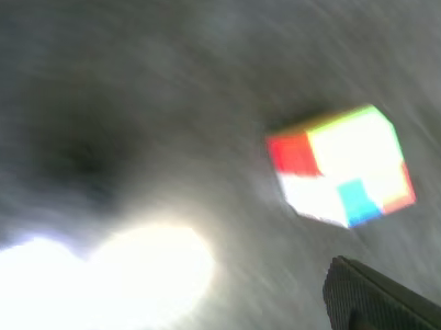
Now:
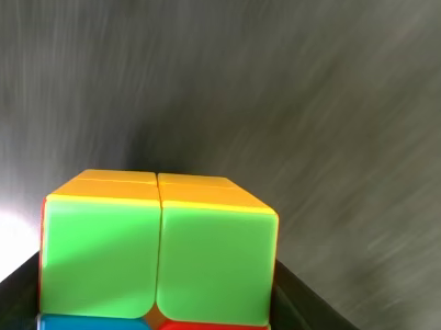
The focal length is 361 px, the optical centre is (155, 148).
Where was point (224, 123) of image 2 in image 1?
[311, 12]
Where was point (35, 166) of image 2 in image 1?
[208, 70]
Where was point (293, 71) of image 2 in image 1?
out of view
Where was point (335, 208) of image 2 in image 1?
[389, 49]
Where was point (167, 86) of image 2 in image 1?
out of view
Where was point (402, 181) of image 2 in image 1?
[422, 21]
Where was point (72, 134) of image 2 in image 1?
[224, 43]
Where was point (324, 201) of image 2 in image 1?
[382, 46]
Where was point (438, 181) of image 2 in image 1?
out of view
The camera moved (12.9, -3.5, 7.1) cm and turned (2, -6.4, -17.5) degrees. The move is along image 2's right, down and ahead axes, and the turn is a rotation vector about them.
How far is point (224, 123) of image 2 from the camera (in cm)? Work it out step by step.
In image 1: (311, 12)
Lens distortion: small
Corrected for the turn = (311, 12) rotated by (-2, 6.4, 17.5) degrees = (393, 80)
Shift in x = 393 - 224 = 169 px
Pixels from centre = 393 - 155 = 238 px
Depth = (focal length * move right - pixels from centre * move ahead) / shift = (361 * 12.9 - 238 * 7.1) / 169 = (4656.9 - 1689.8) / 169 = 2967.1 / 169 = 17.6 cm
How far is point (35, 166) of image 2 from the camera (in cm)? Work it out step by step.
In image 1: (208, 70)
Lens distortion: small
Corrected for the turn = (208, 70) rotated by (-2, 6.4, 17.5) degrees = (269, 107)
Shift in x = 269 - 35 = 234 px
Pixels from centre = 269 - 155 = 114 px
Depth = (focal length * move right - pixels from centre * move ahead) / shift = (361 * 12.9 - 114 * 7.1) / 234 = (4656.9 - 809.4) / 234 = 3847.5 / 234 = 16.4 cm
